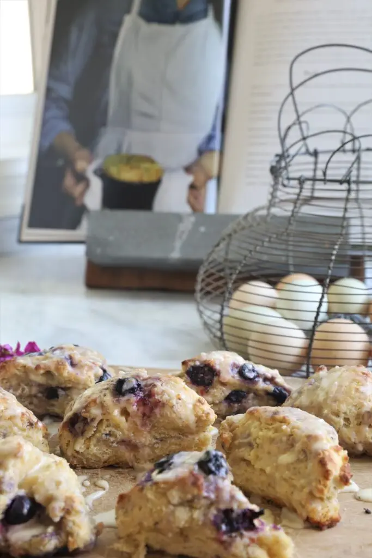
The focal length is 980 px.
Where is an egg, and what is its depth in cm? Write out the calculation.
Pixel: (279, 346)
Edge pixels: (249, 340), (306, 351)
Size in pixels = √((306 - 249)² + (351 - 340)²) = 58 px
Real size ≈ 4.6 cm
Distance = focal length × real size / size in pixels = 980 × 4.6 / 58 = 77.7 cm
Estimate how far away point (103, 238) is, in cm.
96.9
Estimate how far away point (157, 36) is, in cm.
111.5
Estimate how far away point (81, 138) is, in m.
1.13
